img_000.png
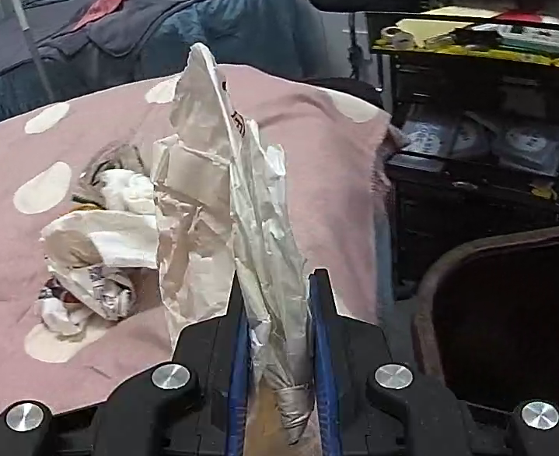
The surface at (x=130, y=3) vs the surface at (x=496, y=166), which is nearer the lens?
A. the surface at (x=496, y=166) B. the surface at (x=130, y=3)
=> A
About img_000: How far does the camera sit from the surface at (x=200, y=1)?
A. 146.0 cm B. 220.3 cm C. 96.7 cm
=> C
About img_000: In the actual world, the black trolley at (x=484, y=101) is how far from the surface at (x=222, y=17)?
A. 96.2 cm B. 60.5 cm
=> B
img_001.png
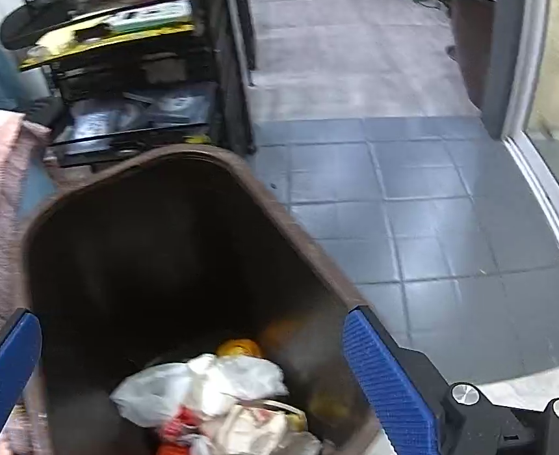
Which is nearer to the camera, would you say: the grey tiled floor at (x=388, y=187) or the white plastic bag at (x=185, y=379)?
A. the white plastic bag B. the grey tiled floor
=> A
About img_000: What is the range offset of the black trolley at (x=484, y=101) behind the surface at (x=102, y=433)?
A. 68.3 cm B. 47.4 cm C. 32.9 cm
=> A
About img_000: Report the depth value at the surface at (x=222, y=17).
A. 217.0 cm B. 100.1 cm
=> B
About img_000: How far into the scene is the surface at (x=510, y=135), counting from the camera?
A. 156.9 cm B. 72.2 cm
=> B
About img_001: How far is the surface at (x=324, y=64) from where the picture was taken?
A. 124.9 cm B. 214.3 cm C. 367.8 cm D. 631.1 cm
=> B
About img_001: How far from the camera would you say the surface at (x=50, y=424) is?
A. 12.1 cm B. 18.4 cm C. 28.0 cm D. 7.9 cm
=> B
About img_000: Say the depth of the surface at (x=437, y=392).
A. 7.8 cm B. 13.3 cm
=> A
